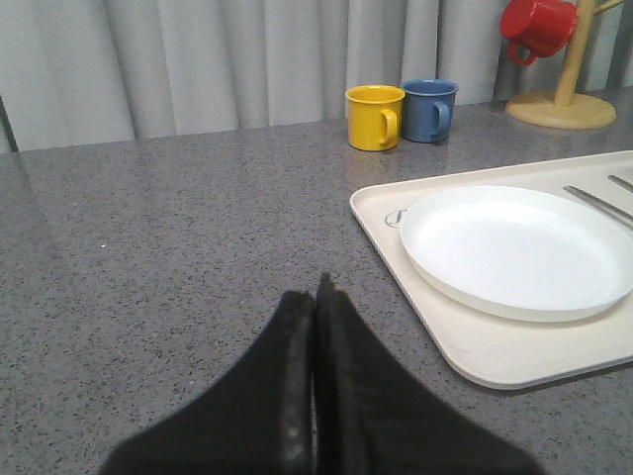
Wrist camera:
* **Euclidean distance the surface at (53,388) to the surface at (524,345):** 30.7 centimetres
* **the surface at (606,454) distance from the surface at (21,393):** 34.3 centimetres
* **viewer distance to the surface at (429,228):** 45.5 centimetres
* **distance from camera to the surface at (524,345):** 32.7 centimetres
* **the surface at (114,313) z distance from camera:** 37.0 centimetres
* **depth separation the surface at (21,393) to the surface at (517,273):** 8.7 centimetres
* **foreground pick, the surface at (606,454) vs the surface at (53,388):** the surface at (606,454)
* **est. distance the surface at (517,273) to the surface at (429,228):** 9.0 centimetres
